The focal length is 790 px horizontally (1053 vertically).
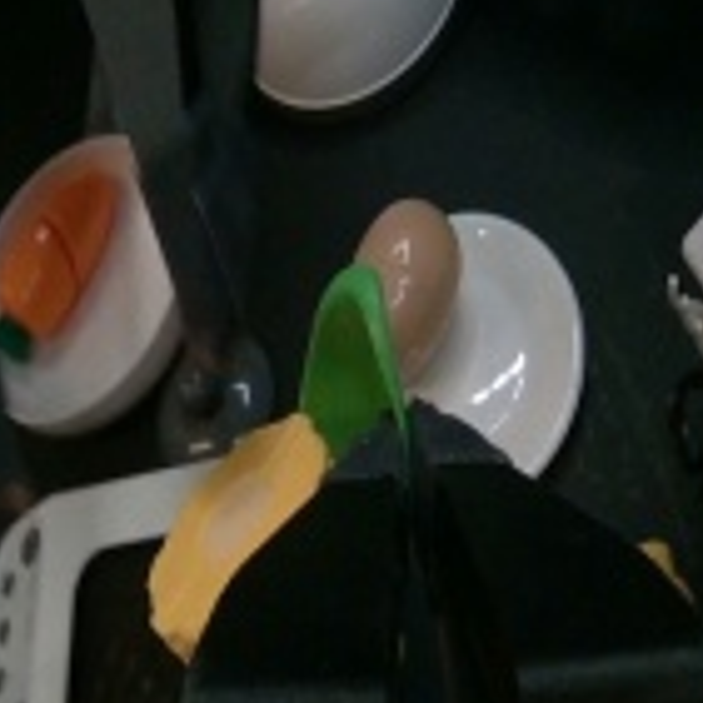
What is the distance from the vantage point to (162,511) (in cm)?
30.9

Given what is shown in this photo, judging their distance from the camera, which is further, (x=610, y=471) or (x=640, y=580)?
(x=610, y=471)

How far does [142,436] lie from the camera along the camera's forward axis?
35.7 centimetres

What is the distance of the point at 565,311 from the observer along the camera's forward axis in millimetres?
307

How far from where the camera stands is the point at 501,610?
0.274 ft

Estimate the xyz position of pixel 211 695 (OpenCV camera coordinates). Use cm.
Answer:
(-1.3, 2.4, 7.3)

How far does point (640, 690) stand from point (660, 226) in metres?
0.271

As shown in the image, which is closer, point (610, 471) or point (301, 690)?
point (301, 690)

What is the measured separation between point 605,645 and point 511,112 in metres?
0.304

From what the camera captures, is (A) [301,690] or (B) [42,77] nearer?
(A) [301,690]

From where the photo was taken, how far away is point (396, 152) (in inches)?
14.55

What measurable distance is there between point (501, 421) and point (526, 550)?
0.709 ft

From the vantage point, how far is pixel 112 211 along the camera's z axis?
394mm

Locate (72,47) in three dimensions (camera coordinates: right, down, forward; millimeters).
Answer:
(-165, -135, 466)

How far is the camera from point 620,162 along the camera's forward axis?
33.1 centimetres

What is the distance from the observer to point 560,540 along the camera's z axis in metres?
0.094

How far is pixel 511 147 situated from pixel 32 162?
0.882 ft
